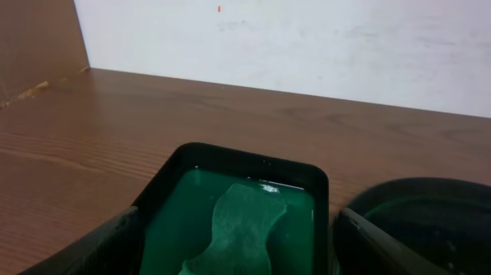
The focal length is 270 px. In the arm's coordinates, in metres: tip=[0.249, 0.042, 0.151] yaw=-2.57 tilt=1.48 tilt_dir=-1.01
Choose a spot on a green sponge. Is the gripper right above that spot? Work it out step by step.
Green sponge: pixel (249, 210)
Where the gripper would land: below the image
Gap right in the image ≈ 0.018 m
Gap up in the image ≈ 0.126 m
Image right, in the arm's axes = (cos(yaw), sin(yaw)) = (cos(-2.57), sin(-2.57)) = (-0.841, -0.541)
Image up, in the arm's axes = (-sin(yaw), cos(yaw)) = (0.541, -0.841)
Move = gap right × image right + gap up × image up = 0.018 × (-0.841, -0.541) + 0.126 × (0.541, -0.841) = (0.053, -0.116) m
Goal = tip + move = (0.249, 0.042) + (0.053, -0.116) = (0.302, -0.074) m
Distance to move = √(0.053² + (-0.116)²) = 0.128 m
Lined up (within 0.02 m)? 0.128 ≥ 0.02, so no
